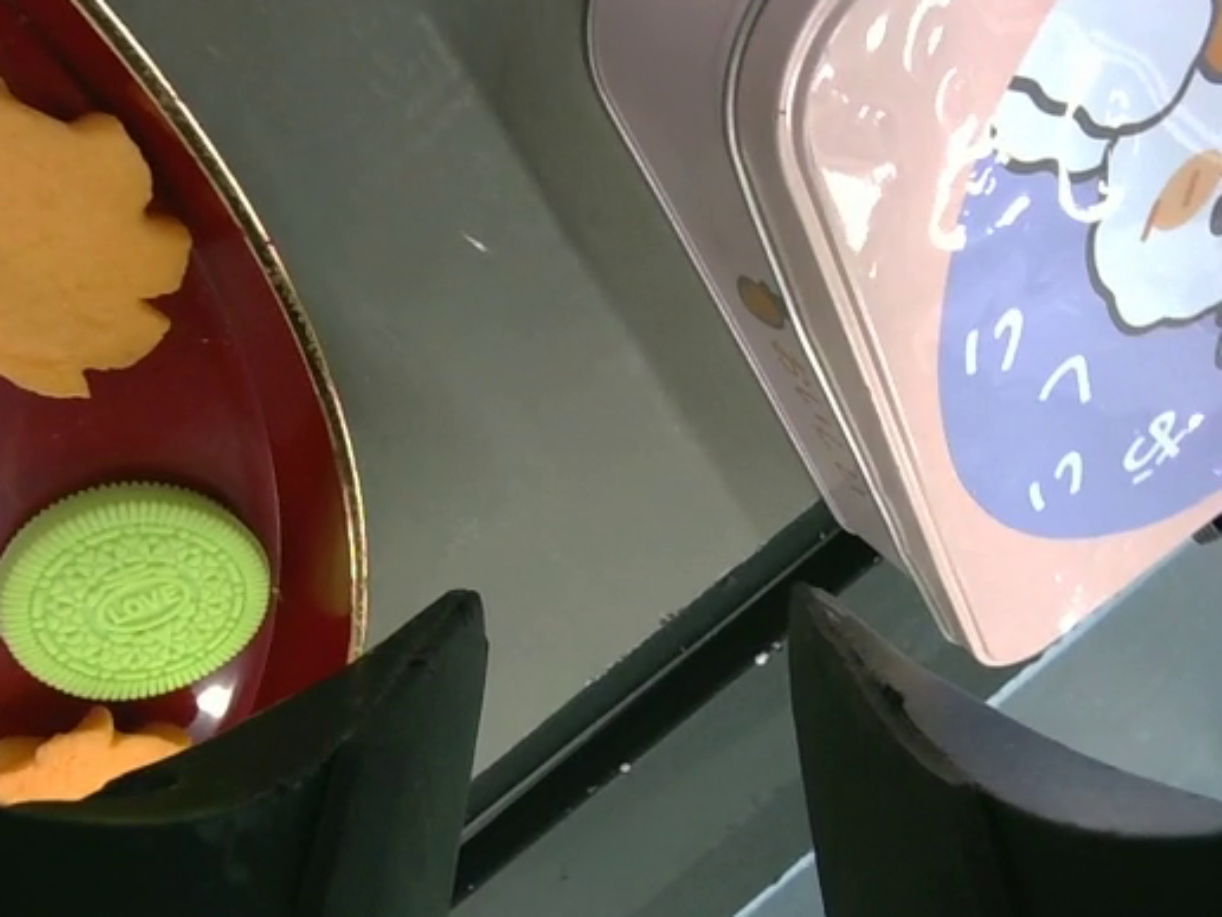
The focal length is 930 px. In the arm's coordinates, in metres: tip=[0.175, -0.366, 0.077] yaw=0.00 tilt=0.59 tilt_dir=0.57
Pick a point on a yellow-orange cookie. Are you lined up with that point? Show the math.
Yellow-orange cookie: at (13, 254)
Where the gripper would land: (488, 440)
Gap right in the image ≈ -0.070 m
Gap up in the image ≈ 0.058 m
Image right, in the arm's axes = (cos(yaw), sin(yaw)) = (cos(0.00), sin(0.00)) = (1.000, 0.000)
Image up, in the arm's axes = (-sin(yaw), cos(yaw)) = (0.000, 1.000)
Move = gap right × image right + gap up × image up = -0.070 × (1.000, 0.000) + 0.058 × (0.000, 1.000) = (-0.070, 0.058) m
Target = tip + move = (0.175, -0.366) + (-0.070, 0.058) = (0.105, -0.308) m
Distance to move = √((-0.070)² + 0.058²) = 0.091 m
Lined up (within 0.02 m)? 0.091 ≥ 0.02, so no
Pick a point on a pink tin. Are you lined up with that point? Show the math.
Pink tin: at (1012, 188)
Where the gripper would land: (488, 440)
Gap right in the image ≈ 0.068 m
Gap up in the image ≈ 0.058 m
Image right, in the arm's axes = (cos(yaw), sin(yaw)) = (cos(0.00), sin(0.00)) = (1.000, 0.000)
Image up, in the arm's axes = (-sin(yaw), cos(yaw)) = (0.000, 1.000)
Move = gap right × image right + gap up × image up = 0.068 × (1.000, 0.000) + 0.058 × (0.000, 1.000) = (0.068, 0.058) m
Target = tip + move = (0.175, -0.366) + (0.068, 0.058) = (0.243, -0.308) m
Distance to move = √(0.068² + 0.058²) = 0.089 m
Lined up (within 0.02 m)? 0.089 ≥ 0.02, so no
